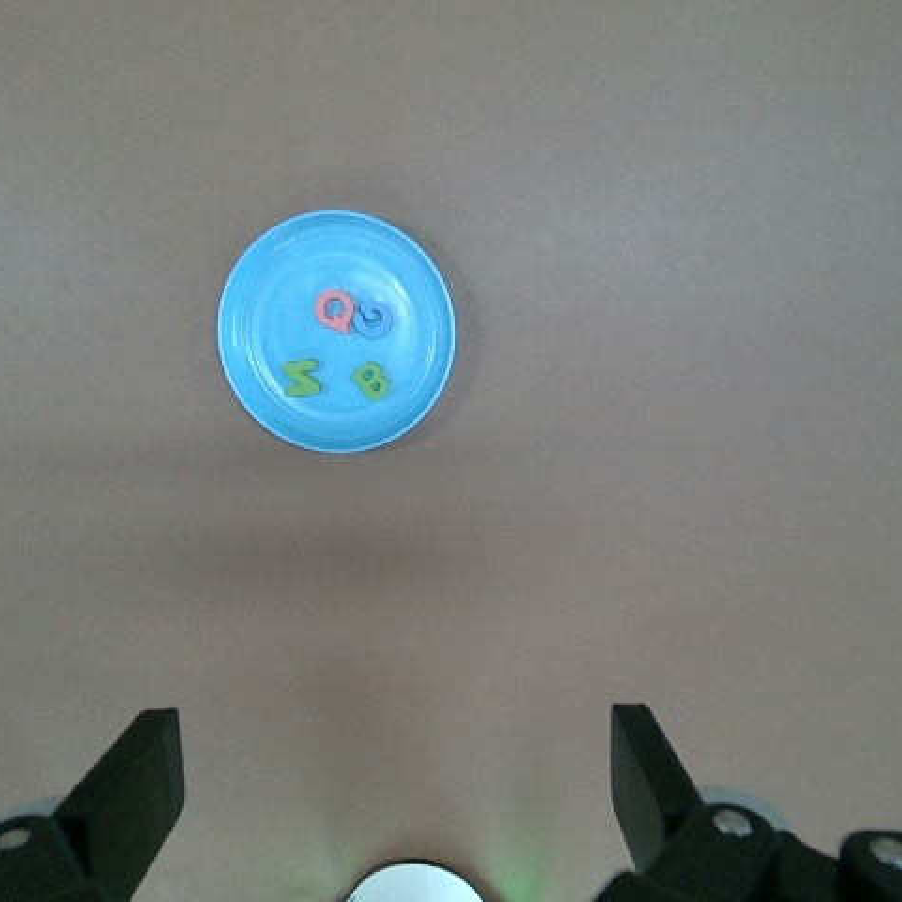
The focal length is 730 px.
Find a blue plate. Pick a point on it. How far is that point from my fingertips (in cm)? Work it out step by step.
Where the fingertips would meet: at (396, 718), depth ≈ 16.4 cm
Blue plate: at (337, 324), depth ≈ 61.5 cm
Forward = object depth − fingertip depth = 61.5 − 16.4 = 45.1 cm
Right of the fingertips ≈ -7.9 cm
Down from the fingertips ≈ -17.0 cm
Distance = √(forward² + right² + down²) = √(45.1² + (-7.9)² + (-17.0)²) = 48.8 cm
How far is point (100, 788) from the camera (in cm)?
11.7
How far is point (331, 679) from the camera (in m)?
0.682
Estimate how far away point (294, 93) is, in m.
0.592
